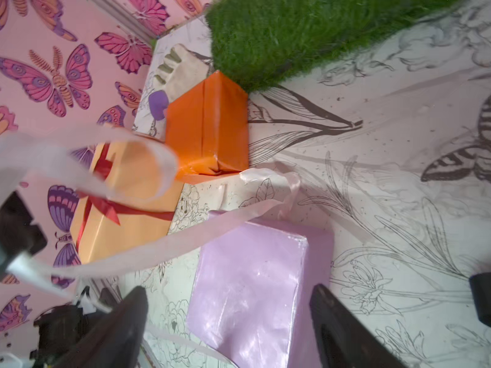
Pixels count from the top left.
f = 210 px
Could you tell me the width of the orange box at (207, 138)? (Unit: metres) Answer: Approximately 0.143 m.
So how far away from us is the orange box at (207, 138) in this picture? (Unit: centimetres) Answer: Approximately 29.4 cm.
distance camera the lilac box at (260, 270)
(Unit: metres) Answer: Approximately 0.200 m.
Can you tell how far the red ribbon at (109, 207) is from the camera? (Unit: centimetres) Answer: Approximately 34.0 cm.
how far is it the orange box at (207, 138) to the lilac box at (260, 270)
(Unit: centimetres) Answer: Approximately 17.6 cm.
